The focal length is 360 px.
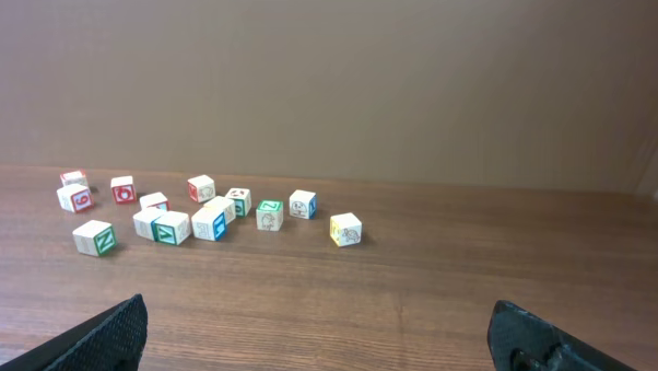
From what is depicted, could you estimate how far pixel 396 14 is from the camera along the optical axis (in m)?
0.524

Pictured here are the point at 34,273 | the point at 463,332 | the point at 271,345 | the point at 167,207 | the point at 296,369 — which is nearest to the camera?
the point at 296,369

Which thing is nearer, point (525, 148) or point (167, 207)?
point (167, 207)

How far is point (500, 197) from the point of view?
0.599 m

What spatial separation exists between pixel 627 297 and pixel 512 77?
336mm

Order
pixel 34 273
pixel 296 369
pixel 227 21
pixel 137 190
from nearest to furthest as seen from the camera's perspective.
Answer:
pixel 296 369, pixel 34 273, pixel 227 21, pixel 137 190

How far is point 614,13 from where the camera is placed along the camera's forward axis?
0.515 metres

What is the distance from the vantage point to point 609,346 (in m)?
0.325

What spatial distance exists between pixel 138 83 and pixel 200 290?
1.300 ft

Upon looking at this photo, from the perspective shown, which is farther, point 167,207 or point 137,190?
point 137,190

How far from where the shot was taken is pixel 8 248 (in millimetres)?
416

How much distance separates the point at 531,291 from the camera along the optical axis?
0.388 metres

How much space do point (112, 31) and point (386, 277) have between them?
1.815ft

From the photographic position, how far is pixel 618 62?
54.2 centimetres

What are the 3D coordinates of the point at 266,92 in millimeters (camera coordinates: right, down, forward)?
(-103, -152, 579)

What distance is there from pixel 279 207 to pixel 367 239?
125 mm

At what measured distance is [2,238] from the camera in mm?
435

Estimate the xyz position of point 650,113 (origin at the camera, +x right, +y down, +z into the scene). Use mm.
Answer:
(508, -114, 572)

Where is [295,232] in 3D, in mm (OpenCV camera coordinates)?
(-45, 63, 475)

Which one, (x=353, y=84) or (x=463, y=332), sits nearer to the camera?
(x=463, y=332)

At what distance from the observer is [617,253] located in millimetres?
461

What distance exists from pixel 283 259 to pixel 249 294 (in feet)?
0.223

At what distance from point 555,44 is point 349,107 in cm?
31.9
